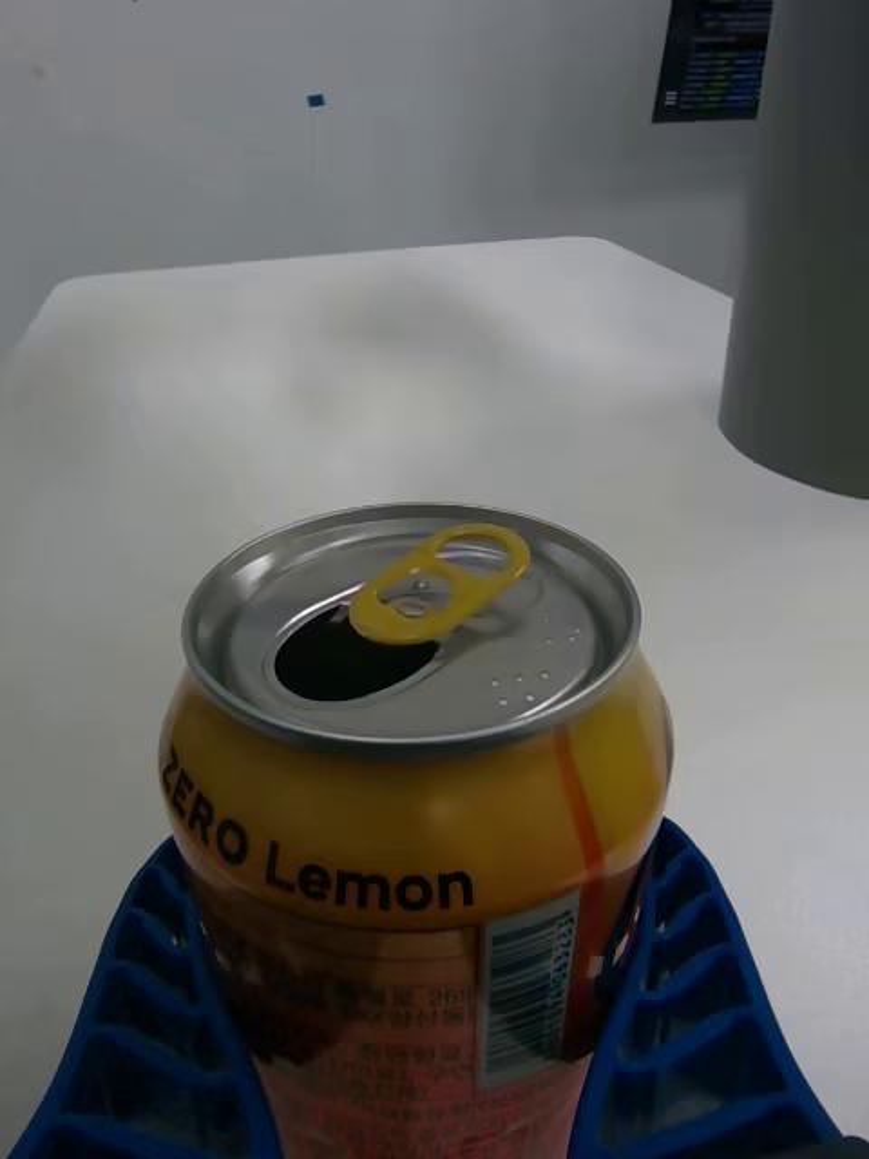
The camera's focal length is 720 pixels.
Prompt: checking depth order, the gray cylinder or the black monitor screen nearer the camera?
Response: the gray cylinder

